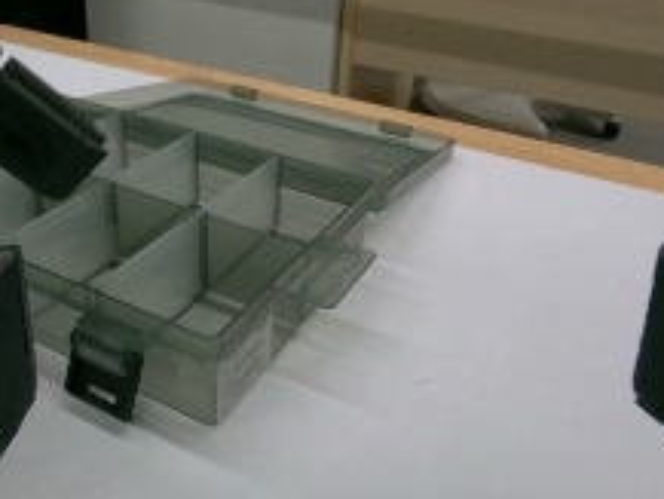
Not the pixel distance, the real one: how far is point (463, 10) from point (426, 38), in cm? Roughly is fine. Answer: Roughly 10 centimeters.
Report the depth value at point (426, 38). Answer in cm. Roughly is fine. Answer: 141 centimeters, roughly.
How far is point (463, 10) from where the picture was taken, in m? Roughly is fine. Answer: 1.35 meters, roughly.
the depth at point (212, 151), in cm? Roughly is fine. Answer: I'd say 32 centimeters.
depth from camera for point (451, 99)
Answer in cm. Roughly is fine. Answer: Its depth is about 190 centimeters.
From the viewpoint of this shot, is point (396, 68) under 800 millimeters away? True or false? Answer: false
